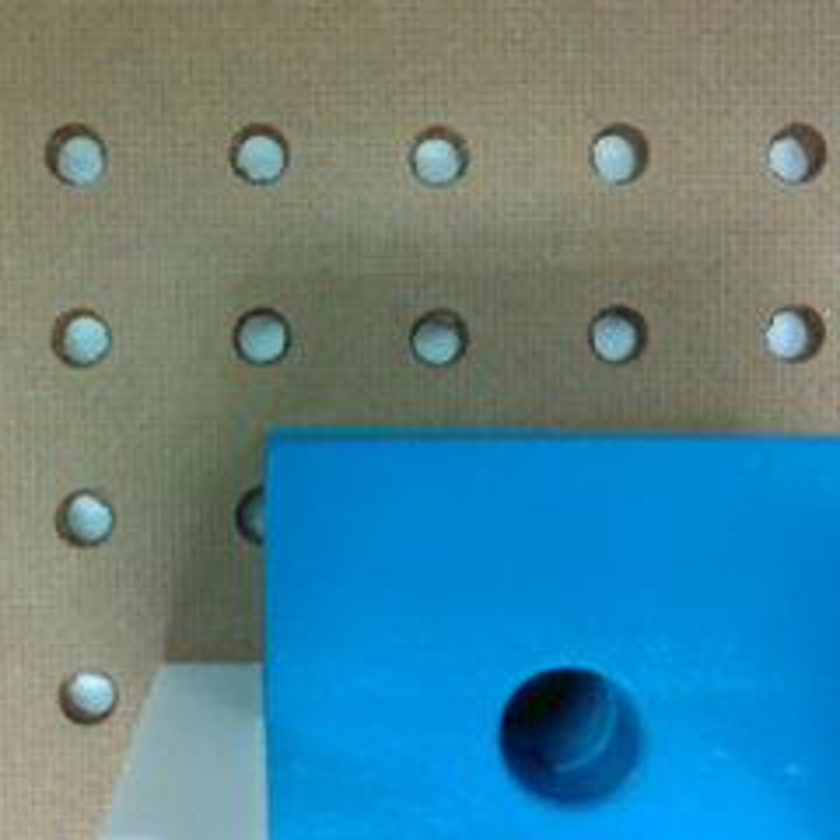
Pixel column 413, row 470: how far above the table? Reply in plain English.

It's 1.4 inches up.

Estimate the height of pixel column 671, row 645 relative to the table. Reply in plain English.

It's 1.4 inches up.

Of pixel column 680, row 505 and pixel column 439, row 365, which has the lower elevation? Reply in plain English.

It's pixel column 439, row 365.

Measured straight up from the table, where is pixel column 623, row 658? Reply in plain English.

It's 1.4 inches up.

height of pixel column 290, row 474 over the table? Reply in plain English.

It's 1.4 inches up.

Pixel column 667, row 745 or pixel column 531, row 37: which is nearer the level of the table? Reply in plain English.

It's pixel column 531, row 37.

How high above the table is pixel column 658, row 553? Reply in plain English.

It's 1.4 inches up.

